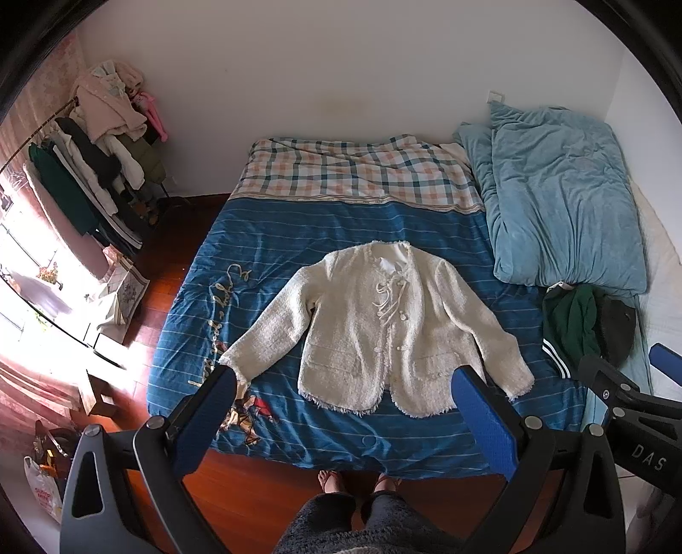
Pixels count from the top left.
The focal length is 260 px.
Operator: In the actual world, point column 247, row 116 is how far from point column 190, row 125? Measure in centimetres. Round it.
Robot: 38 centimetres
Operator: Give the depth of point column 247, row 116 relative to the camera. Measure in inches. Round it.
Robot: 43 inches
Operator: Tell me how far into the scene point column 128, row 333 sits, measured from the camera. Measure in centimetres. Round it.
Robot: 115 centimetres
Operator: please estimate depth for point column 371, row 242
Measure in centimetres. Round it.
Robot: 86 centimetres
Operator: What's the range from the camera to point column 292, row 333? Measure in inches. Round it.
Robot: 29 inches
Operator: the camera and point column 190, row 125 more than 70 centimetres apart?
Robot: Yes
